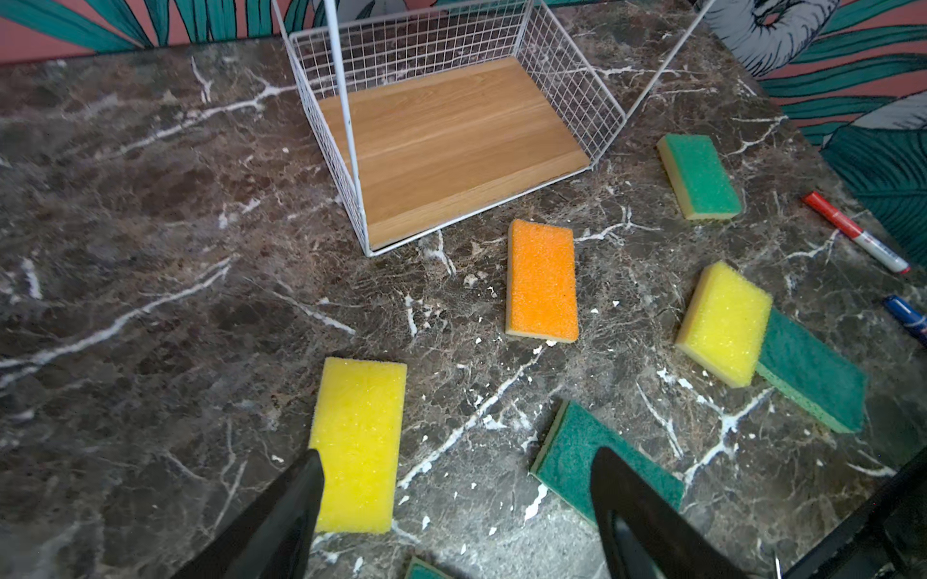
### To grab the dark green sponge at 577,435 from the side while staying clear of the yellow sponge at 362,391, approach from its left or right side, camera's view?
Right.

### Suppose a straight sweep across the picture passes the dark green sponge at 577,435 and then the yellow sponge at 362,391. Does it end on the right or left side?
Left.

